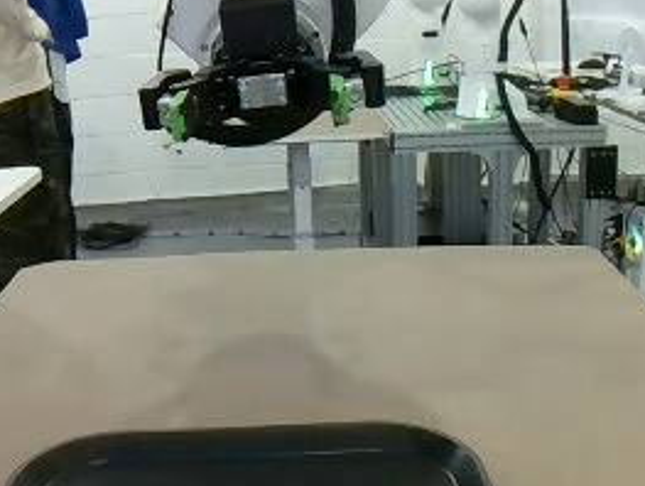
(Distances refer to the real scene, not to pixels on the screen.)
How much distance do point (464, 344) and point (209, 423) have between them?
21.5 centimetres

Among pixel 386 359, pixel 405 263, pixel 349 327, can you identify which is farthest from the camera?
pixel 405 263

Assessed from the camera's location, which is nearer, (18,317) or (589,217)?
(18,317)

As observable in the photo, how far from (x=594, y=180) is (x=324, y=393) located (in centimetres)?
201.9

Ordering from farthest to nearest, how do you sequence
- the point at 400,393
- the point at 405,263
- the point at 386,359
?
the point at 405,263, the point at 386,359, the point at 400,393

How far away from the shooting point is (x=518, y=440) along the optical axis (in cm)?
52.6

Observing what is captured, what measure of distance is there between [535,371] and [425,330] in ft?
0.347

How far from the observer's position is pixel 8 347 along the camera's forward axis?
0.682 m

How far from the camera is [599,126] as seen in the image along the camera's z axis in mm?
2368

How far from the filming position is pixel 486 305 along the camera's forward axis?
0.742m

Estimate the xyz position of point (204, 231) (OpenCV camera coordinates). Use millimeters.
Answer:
(-544, -57, 4088)

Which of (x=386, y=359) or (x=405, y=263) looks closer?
(x=386, y=359)

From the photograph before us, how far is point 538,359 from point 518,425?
10.4 cm

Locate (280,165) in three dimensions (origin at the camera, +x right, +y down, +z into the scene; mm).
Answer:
(-202, -383, 4335)

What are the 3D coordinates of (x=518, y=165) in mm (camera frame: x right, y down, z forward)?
(586, -239, 2608)

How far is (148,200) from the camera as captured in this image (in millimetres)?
4364

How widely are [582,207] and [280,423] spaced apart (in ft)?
7.057

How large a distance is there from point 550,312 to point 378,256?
207 millimetres

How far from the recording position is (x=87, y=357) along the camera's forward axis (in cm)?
65.9

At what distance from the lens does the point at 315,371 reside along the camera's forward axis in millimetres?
626

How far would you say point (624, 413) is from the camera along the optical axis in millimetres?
555

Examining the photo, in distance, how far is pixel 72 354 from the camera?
2.185ft
